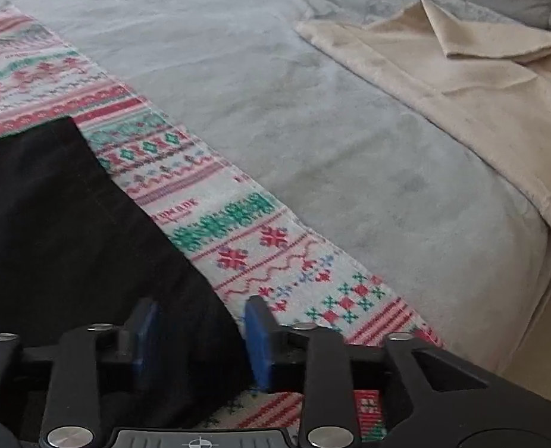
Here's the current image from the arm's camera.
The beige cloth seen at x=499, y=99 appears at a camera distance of 375 millimeters.
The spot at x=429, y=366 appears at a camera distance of 86 millimeters.
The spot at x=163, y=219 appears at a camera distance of 233 millimeters.
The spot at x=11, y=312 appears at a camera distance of 163 millimeters.
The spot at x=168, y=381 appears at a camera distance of 150 millimeters.
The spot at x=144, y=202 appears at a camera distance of 242 millimeters.
